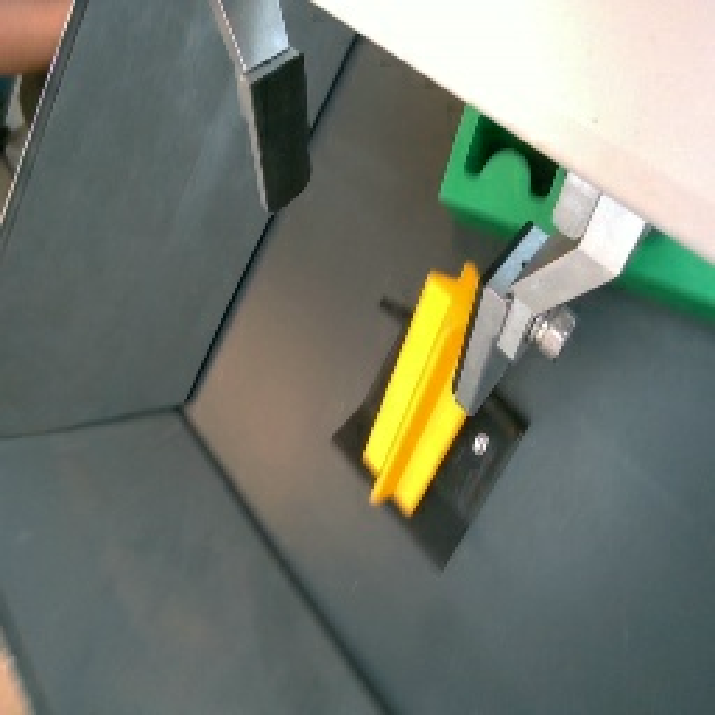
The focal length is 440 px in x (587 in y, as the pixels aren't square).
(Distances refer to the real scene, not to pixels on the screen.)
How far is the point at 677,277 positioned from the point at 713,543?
0.461 ft

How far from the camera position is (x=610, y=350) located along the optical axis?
320 mm

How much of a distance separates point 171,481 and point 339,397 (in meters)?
0.197

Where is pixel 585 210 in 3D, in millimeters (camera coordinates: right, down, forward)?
(52, -24, 95)

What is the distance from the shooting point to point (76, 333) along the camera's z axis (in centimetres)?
44.8

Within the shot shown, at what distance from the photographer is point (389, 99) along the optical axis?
0.401m

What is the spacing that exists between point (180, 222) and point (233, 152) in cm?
7.5

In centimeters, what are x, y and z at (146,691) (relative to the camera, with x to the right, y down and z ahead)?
(-17.3, 21.4, 36.9)

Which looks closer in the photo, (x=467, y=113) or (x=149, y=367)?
(x=467, y=113)

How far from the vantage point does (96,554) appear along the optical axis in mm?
418

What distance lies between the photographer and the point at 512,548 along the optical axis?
0.345 m

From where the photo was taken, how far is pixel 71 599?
397 millimetres

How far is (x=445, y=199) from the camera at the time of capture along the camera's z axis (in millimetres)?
327

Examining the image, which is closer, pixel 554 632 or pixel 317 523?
pixel 554 632

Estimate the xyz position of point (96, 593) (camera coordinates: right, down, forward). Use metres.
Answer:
(-0.235, 0.165, 0.401)

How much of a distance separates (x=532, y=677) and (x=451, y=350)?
22.4 centimetres

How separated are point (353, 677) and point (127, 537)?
0.791ft

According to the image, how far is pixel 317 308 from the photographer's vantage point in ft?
1.403

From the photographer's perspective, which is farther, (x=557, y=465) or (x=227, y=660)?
(x=227, y=660)

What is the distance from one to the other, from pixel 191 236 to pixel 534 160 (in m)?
0.323

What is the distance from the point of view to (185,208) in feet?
1.412

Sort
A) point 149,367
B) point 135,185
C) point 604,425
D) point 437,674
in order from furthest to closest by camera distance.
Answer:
point 149,367
point 135,185
point 437,674
point 604,425

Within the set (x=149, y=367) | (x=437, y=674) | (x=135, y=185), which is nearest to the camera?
(x=437, y=674)
